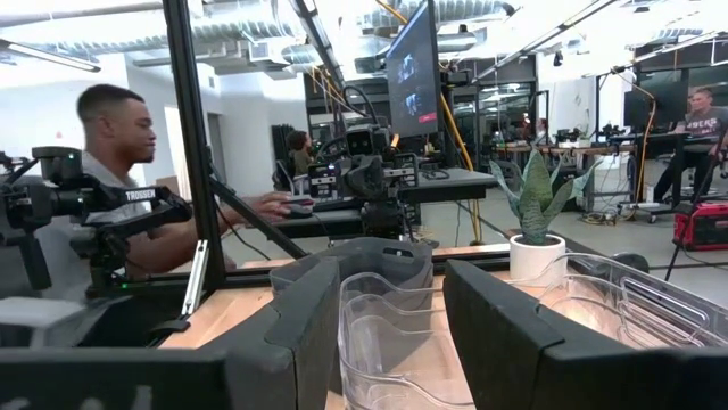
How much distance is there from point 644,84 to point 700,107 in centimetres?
52.2

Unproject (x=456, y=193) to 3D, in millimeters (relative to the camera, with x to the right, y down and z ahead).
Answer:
(290, -42, 1125)

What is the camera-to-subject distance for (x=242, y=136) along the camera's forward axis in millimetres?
4983

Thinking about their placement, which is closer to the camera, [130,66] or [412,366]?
[412,366]

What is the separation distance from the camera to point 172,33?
678mm

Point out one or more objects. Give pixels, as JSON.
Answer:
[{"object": "clear baskets", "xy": [386, 318]}]

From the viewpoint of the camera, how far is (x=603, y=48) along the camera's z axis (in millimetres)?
4656

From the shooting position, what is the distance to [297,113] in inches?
190.70

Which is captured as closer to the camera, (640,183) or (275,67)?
(640,183)

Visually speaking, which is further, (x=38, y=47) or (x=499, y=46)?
(x=499, y=46)

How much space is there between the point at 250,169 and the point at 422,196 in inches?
167.47

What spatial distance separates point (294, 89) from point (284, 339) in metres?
5.069

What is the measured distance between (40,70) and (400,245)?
5.104 metres

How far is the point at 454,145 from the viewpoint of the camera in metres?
1.396

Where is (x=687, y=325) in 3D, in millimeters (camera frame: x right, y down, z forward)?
(419, 152, 469)

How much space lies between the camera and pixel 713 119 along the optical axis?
3.441 meters

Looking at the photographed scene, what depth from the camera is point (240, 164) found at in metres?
5.031

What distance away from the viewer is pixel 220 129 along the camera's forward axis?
5.024 m
